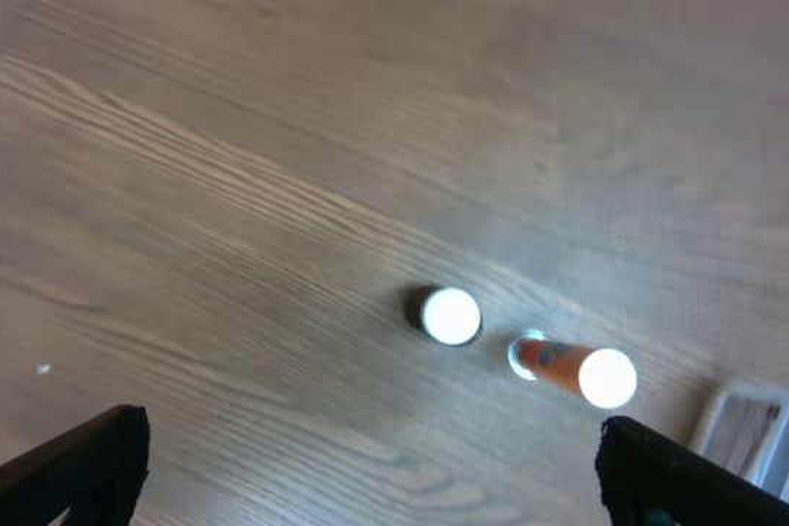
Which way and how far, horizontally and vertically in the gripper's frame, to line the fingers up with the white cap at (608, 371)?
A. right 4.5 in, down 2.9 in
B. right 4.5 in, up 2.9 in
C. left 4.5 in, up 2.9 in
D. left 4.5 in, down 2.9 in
A. right 4.5 in, down 2.9 in
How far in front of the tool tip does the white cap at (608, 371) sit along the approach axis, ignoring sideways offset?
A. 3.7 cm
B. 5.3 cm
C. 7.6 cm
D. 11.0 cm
D. 11.0 cm
